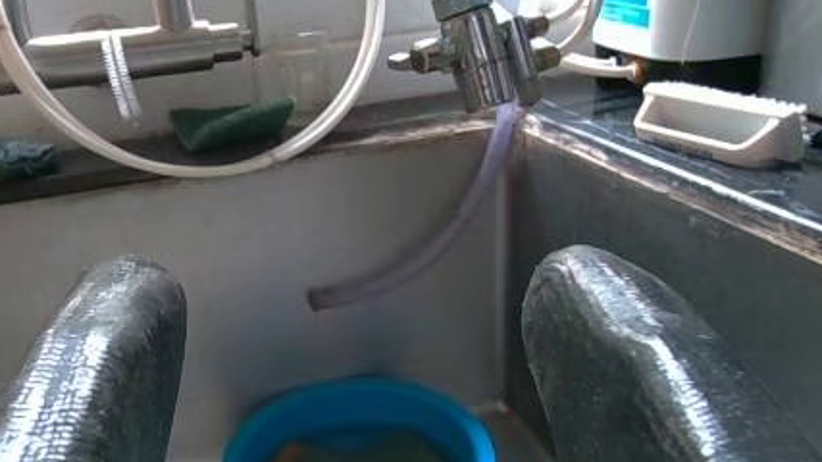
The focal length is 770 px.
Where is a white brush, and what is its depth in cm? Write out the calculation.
Position in the image: (720, 124)
Edge pixels: (637, 111), (804, 142)
Size in pixels = √((804 - 637)² + (142 - 111)²) = 170 px
True size ≈ 7.9 cm
Distance = focal length × true size / size in pixels = 770 × 7.9 / 170 = 35.8 cm
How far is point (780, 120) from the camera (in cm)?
33.5
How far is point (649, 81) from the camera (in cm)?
45.7
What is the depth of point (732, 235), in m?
0.312
